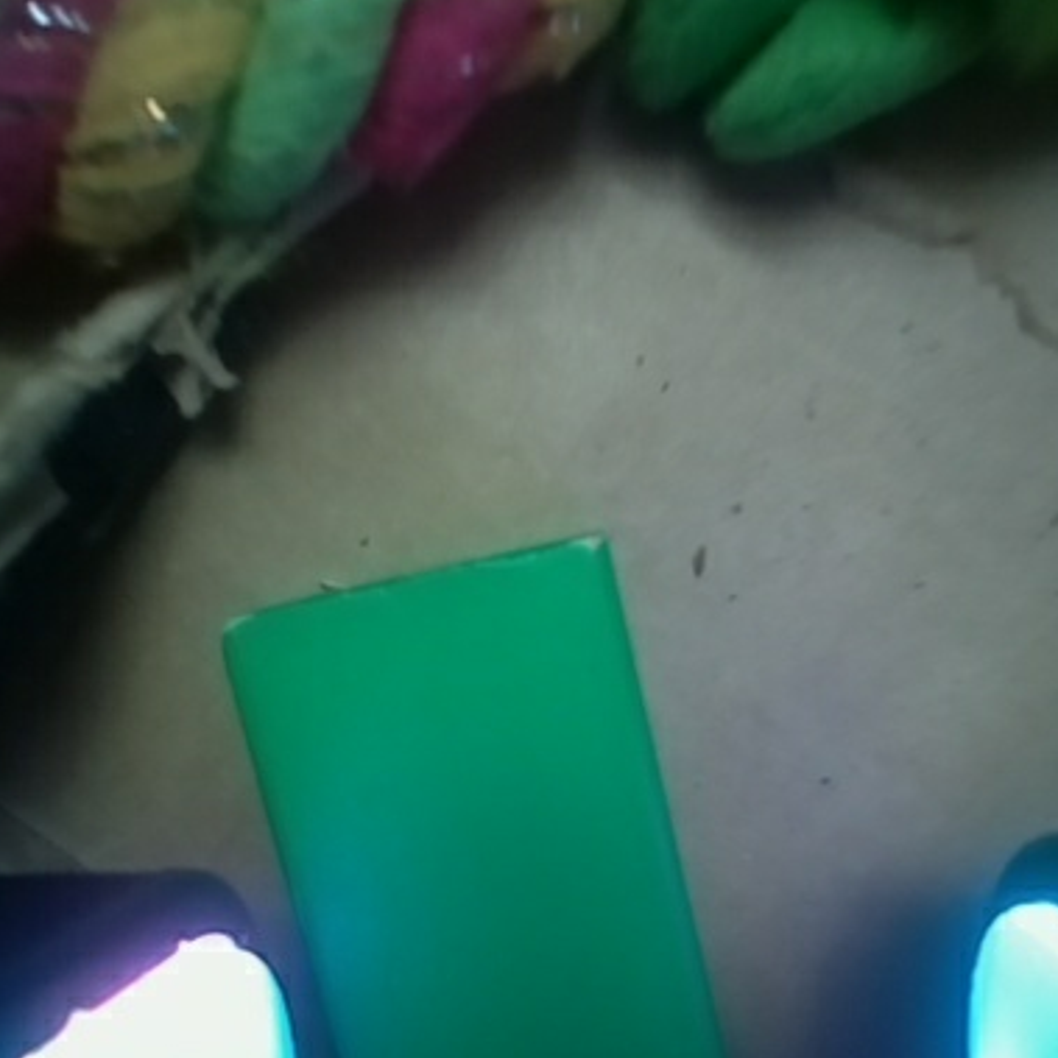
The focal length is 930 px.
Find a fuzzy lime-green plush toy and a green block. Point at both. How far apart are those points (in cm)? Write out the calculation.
Fuzzy lime-green plush toy: pixel (808, 29), depth ≈ 8.4 cm
Green block: pixel (448, 732), depth ≈ 9.4 cm
Gap across the image ≈ 7.6 cm
Depth gap = 9.4 - 8.4 = 1.0 cm
Total distance = sqrt(gap across the image^2 + depth gap^2) = sqrt(7.6^2 + 1.0^2) = 7.7 cm
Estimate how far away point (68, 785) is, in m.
0.107
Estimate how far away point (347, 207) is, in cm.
10.7
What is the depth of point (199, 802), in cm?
10.8
